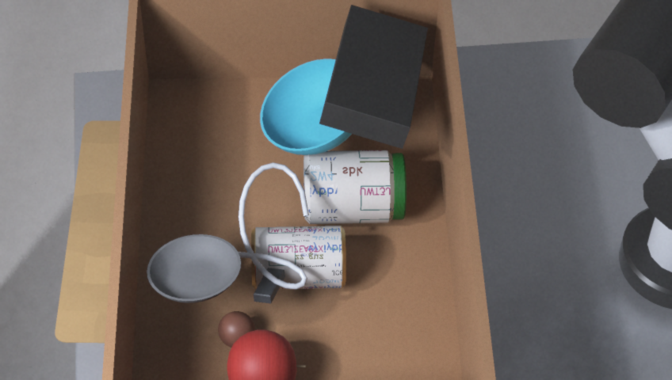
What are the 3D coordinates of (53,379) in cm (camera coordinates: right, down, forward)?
(-48.1, 32.3, 254.7)

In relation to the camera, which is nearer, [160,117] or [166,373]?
[166,373]

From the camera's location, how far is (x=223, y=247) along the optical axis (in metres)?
1.68

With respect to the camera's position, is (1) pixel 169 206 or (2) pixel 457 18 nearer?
(1) pixel 169 206

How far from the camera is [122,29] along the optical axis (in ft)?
10.05

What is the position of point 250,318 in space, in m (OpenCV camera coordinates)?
(-0.099, 0.148, 1.724)

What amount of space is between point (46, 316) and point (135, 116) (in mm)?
915

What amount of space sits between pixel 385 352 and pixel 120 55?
1.45 metres

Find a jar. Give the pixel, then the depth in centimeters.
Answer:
[355, 187], 179.0 centimeters

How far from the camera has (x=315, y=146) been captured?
1829 mm

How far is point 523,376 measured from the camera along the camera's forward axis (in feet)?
5.67

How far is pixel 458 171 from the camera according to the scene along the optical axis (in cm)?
172.6

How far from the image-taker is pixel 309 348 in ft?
5.71

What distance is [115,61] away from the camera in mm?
3008

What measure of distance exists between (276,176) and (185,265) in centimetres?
25.8

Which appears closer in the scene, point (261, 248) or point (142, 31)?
point (261, 248)

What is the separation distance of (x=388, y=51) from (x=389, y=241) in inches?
9.18

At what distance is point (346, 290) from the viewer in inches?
70.57

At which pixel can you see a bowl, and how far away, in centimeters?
(300,111), 186.7 centimeters
